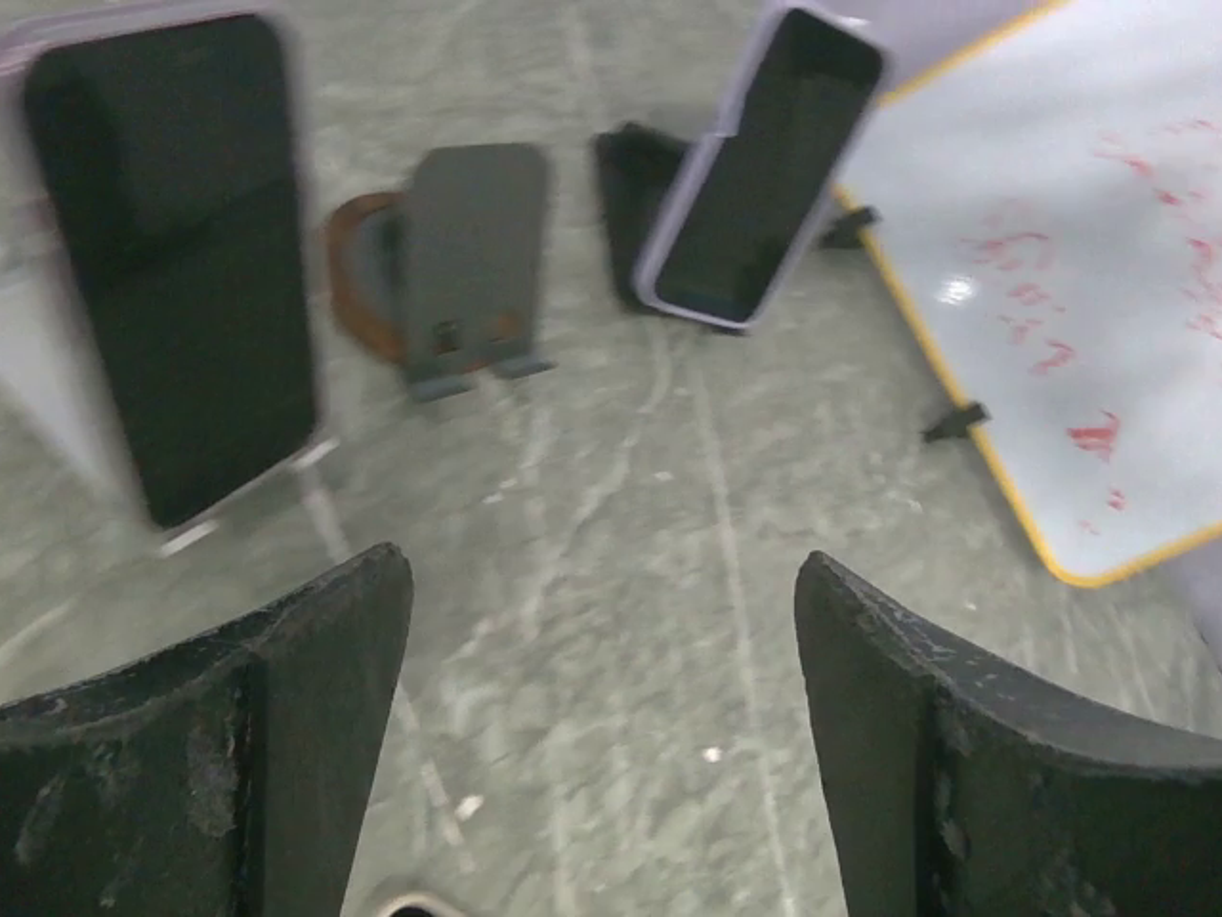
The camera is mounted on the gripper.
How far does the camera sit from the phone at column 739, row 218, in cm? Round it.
40 cm.

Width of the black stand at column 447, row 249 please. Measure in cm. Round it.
8 cm.

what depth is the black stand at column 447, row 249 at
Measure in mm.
320 mm.

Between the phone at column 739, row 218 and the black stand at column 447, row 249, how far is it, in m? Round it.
0.15 m.

